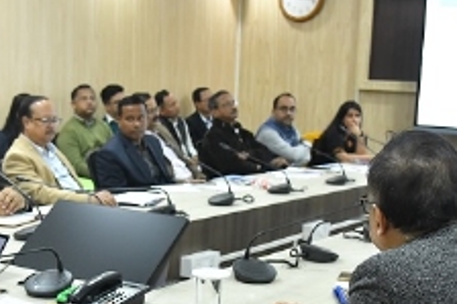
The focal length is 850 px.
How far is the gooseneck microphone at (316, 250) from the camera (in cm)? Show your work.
Edges: (318, 220), (318, 263)
Actual size across the line of sight ≈ 13.3 cm
Size in the image = 263 - 220 = 43 px
Distance from the camera = focal length * actual size / size in the image = 850 * 13.3 / 43 = 262.9 cm
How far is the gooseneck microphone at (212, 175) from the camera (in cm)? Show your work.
Edges: (208, 164), (216, 206)
Actual size across the line of sight ≈ 19.8 cm
Size in the image = sqrt((216 - 208)^2 + (206 - 164)^2) = 43 px
Distance from the camera = focal length * actual size / size in the image = 850 * 19.8 / 43 = 391.4 cm
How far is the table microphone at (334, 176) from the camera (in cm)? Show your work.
Edges: (312, 148), (345, 184)
Actual size across the line of sight ≈ 28.0 cm
Size in the image = sqrt((345 - 312)^2 + (184 - 148)^2) = 49 px
Distance from the camera = focal length * actual size / size in the image = 850 * 28.0 / 49 = 485.7 cm
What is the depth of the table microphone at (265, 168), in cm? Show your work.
Edges: (247, 160), (287, 160)
Actual size across the line of sight ≈ 20.2 cm
Size in the image = 287 - 247 = 40 px
Distance from the camera = focal length * actual size / size in the image = 850 * 20.2 / 40 = 429.2 cm
